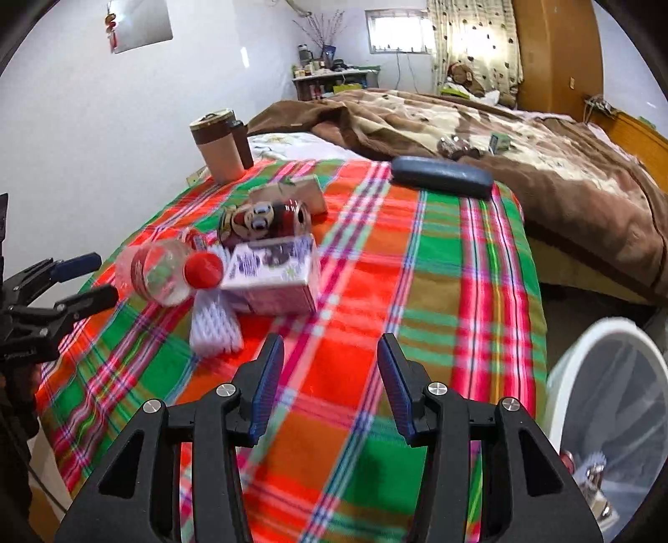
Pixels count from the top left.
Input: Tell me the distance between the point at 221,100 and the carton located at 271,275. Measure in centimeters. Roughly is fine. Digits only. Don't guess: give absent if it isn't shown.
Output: 169
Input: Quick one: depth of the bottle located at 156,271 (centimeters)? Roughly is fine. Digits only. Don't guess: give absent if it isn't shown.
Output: 18
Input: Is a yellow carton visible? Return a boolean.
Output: False
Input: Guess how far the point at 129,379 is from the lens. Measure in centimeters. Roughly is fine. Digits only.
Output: 17
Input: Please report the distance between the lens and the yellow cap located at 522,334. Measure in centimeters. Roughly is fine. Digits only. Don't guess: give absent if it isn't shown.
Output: absent
